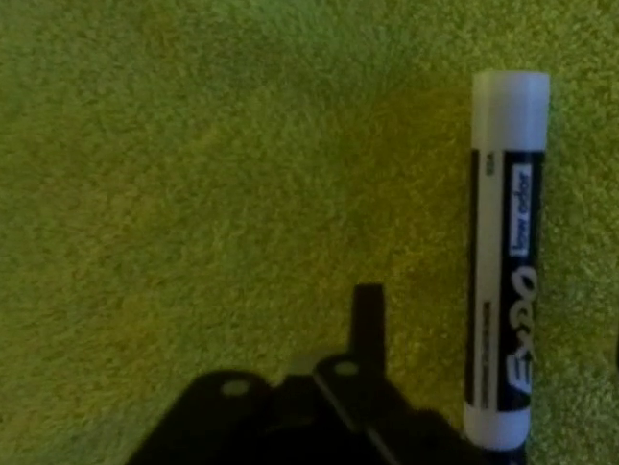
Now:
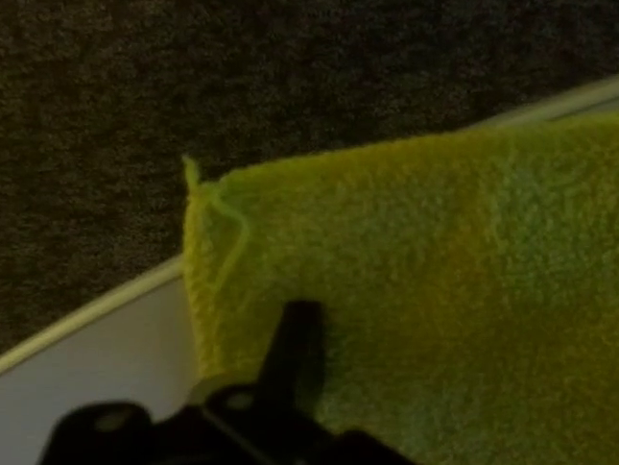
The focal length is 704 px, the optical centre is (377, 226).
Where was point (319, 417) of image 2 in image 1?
on the gripper
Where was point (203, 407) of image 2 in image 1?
on the gripper
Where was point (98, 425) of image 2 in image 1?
on the gripper
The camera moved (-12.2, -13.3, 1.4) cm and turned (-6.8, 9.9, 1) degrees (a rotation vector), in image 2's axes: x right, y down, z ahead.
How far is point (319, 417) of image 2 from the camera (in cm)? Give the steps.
In image 1: it moves with the camera, so can't triangulate
Depth ≈ 15.6 cm
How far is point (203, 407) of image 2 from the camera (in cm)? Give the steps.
In image 1: it moves with the camera, so can't triangulate
Depth ≈ 11.3 cm
